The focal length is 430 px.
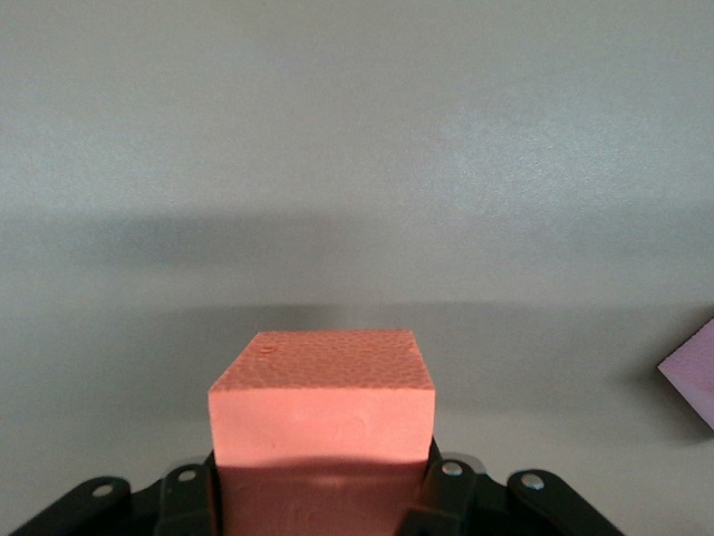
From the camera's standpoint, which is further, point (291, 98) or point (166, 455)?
point (166, 455)

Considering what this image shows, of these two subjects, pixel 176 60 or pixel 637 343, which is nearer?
pixel 176 60

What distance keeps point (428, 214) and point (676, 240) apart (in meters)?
0.140

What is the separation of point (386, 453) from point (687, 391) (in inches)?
8.62

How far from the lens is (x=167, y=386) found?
255mm

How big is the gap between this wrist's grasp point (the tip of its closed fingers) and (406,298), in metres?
0.100

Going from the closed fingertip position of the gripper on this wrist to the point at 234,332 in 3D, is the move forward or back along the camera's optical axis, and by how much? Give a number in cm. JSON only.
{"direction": "forward", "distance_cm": 8.6}

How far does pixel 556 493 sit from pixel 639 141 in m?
0.206

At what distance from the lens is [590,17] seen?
0.221 meters

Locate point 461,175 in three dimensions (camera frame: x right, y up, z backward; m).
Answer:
(0.055, 0.051, -0.234)

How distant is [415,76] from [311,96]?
0.183 ft

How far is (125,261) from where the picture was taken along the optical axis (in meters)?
0.244

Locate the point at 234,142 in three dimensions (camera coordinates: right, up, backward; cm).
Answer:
(-6.7, 6.9, -23.3)

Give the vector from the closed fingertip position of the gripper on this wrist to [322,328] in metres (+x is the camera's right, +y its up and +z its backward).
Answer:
(-0.010, 0.026, -0.085)

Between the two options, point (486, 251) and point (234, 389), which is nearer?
point (234, 389)

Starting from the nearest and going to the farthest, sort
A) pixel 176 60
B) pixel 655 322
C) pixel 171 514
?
1. pixel 171 514
2. pixel 176 60
3. pixel 655 322

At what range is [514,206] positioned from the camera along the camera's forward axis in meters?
0.237

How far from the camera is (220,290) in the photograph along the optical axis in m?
0.246

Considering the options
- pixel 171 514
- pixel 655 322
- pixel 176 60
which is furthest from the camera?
pixel 655 322

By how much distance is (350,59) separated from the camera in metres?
0.225

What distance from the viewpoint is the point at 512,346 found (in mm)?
250

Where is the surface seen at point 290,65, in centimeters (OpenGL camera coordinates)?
(-3.6, 10.7, -22.6)

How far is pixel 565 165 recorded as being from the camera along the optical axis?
0.765ft

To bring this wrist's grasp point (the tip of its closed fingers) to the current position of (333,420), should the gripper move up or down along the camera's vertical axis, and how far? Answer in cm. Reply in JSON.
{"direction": "up", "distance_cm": 2.2}

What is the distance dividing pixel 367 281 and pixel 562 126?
0.441 feet

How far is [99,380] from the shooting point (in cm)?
25.5

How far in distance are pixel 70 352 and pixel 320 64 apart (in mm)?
219
